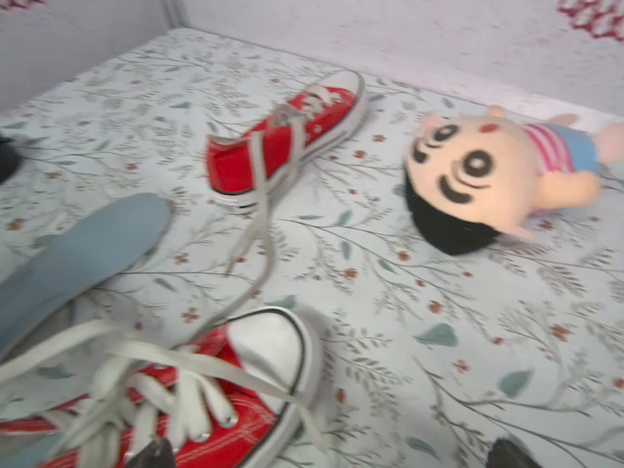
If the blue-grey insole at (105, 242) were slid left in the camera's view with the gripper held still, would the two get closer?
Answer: No.
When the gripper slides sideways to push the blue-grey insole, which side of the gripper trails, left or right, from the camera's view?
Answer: Right.
